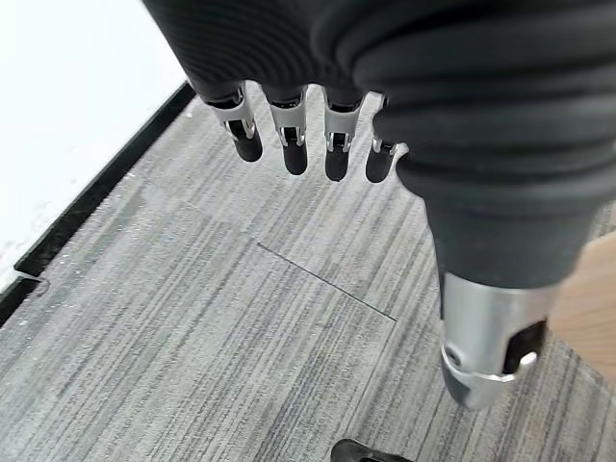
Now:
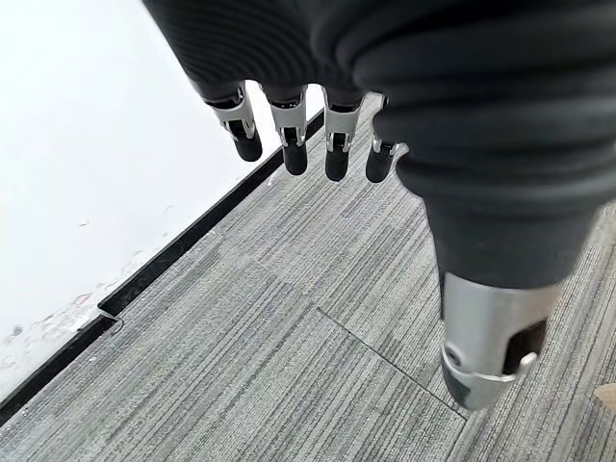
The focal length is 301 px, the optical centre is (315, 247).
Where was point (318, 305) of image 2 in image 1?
[258, 241]
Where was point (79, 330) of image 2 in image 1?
[0, 295]
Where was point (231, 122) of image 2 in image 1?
on the gripper
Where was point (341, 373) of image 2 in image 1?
[285, 300]
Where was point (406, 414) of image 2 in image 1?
[346, 324]
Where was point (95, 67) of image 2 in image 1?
out of view
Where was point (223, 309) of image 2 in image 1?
[158, 255]
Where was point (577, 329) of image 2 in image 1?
hidden
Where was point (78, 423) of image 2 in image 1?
[23, 386]
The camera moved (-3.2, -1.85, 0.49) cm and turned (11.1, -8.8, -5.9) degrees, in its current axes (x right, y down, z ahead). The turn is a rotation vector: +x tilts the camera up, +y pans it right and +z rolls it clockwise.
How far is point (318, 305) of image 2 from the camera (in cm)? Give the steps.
Same point in image 1: (258, 241)
Lens distortion: small
Without the rotation = (258, 241) rotated by (-11.1, 8.8, 5.9) degrees = (302, 296)
Shift in x = 302 − 318 = -16 px
Pixels from centre = 302 − 315 = -13 px
Depth = (focal length × move right − pixels from centre × move ahead) ÷ shift = (301 × (-3.2) − (-13) × 0.49) ÷ (-16) = (-963.2 − (-6.37)) ÷ (-16) = -956.83 ÷ (-16) = 59.8 cm
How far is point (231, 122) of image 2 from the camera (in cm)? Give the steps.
Same point in image 1: it moves with the camera, so can't triangulate
Estimated depth ≈ 14.1 cm
